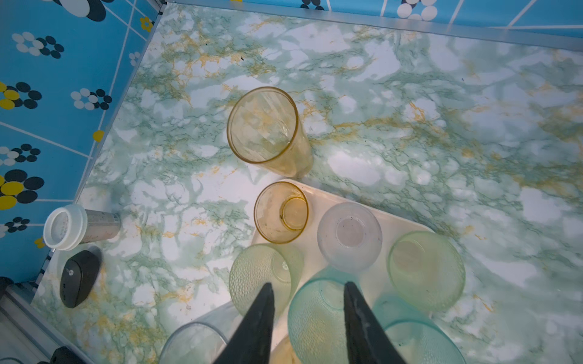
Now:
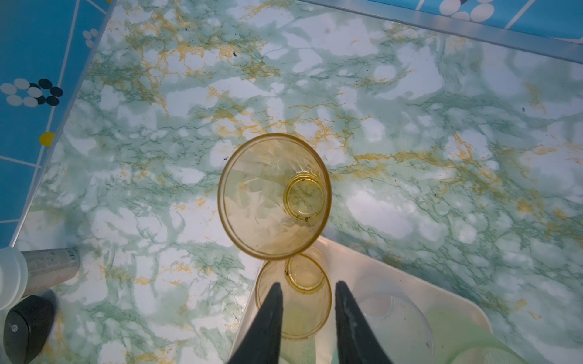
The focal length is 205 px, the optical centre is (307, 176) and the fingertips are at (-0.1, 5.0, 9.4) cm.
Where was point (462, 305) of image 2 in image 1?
[419, 230]
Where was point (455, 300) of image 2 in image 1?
[412, 226]
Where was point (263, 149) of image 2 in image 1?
[256, 100]
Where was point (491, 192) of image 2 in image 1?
[441, 144]
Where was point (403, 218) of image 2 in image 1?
[372, 169]
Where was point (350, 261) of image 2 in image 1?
[330, 204]
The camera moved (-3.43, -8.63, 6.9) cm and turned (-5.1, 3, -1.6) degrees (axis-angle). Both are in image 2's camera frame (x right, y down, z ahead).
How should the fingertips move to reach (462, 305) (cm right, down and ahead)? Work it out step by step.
Match in image 1: (419, 230)
Lens distortion: small
Corrected for the turn = (419, 230) rotated by (5.1, -3, 1.6) degrees = (402, 213)
Parallax in y = 213 - 305 = -92 px
Pixels from centre = 213 - 176 = 37 px
Depth = (focal length * move down - pixels from centre * move ahead) / parallax = (205 * (-8.63) - 37 * 6.9) / (-92) = (-1769.15 - 255.3) / (-92) = -2024.45 / (-92) = 22.0 cm
Right of the camera ≈ 16.6 cm
Down from the camera ≈ 13.1 cm
Offset = (right, down, depth) - fingertips = (16.6, 13.1, 22.0) - (-0.1, 5.0, 9.4) = (16.7, 8.1, 12.6) cm
Between the fingers? no
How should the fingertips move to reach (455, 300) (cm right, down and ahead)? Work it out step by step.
Match in image 1: (412, 226)
Lens distortion: small
Corrected for the turn = (412, 226) rotated by (5.1, -3, 1.6) degrees = (396, 209)
Parallax in y = 209 - 300 = -91 px
Pixels from centre = 209 - 176 = 33 px
Depth = (focal length * move down - pixels from centre * move ahead) / parallax = (205 * (-8.63) - 33 * 6.9) / (-91) = (-1769.15 - 227.7) / (-91) = -1996.85 / (-91) = 21.9 cm
Right of the camera ≈ 15.7 cm
Down from the camera ≈ 12.5 cm
Offset = (right, down, depth) - fingertips = (15.7, 12.5, 21.9) - (-0.1, 5.0, 9.4) = (15.8, 7.5, 12.5) cm
Between the fingers? no
